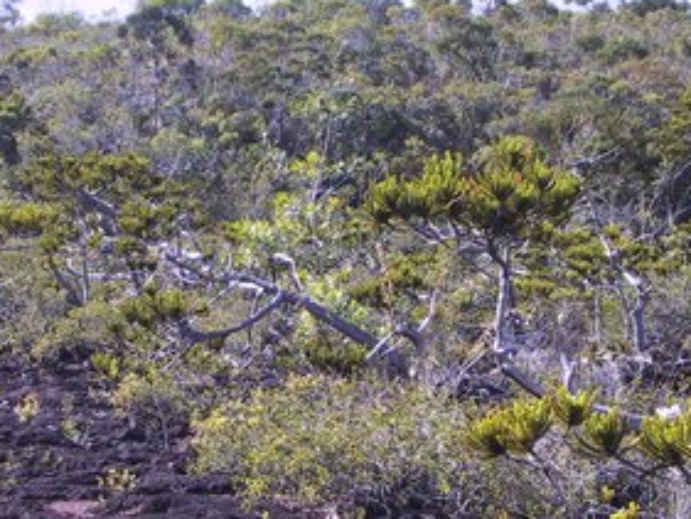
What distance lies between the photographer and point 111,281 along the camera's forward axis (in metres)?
15.7

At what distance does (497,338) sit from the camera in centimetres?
623

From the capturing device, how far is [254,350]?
38.8ft

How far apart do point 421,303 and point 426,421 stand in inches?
166

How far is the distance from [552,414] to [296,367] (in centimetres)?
718

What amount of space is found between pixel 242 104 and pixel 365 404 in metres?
21.2

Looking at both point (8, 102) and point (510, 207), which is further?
point (8, 102)

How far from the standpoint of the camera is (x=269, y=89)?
28.8 meters

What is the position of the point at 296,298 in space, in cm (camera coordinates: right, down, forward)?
(-33, 26, 850)

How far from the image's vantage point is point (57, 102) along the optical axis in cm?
2872

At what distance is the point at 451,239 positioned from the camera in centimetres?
693

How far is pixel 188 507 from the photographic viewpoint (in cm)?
787

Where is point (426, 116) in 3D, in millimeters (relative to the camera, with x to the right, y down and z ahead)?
(1645, -2900, 26308)

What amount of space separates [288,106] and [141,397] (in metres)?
17.4

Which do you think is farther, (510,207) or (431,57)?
(431,57)

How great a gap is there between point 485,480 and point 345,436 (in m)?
0.89

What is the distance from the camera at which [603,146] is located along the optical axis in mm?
18806

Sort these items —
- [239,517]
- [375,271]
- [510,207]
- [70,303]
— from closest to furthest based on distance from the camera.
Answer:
[510,207] < [239,517] < [375,271] < [70,303]

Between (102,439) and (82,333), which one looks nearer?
(102,439)

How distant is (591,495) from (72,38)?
3622cm

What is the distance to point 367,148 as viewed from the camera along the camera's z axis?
25656mm

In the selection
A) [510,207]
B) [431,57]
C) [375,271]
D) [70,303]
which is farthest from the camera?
[431,57]

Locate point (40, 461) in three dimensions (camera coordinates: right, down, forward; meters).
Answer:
(-2.21, 1.46, 9.30)
